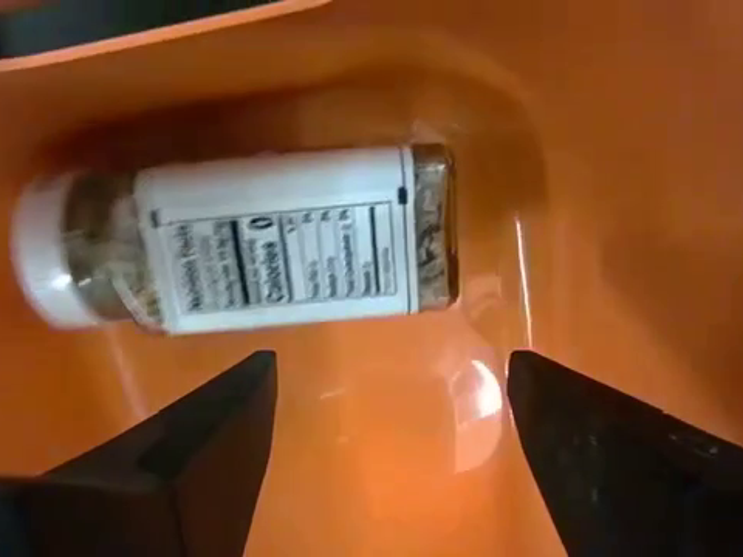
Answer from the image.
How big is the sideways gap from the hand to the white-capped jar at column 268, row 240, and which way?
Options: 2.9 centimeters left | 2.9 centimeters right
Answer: 2.9 centimeters left
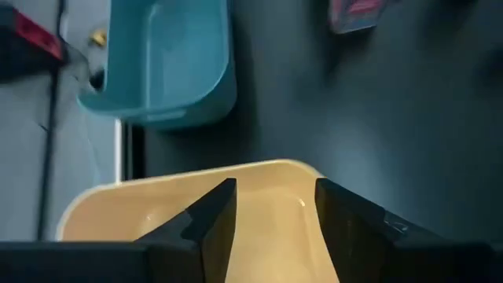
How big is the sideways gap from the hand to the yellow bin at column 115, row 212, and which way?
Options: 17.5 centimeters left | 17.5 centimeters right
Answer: 17.5 centimeters left
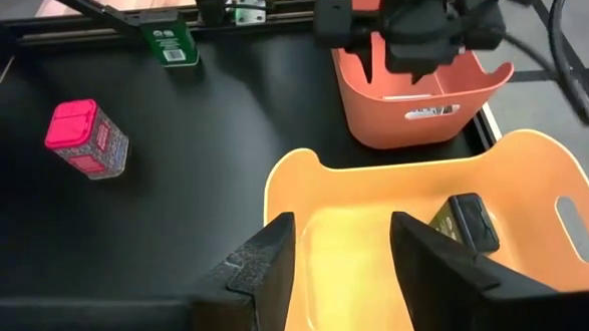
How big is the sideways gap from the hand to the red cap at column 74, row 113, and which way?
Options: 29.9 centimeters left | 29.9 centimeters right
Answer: 29.9 centimeters left
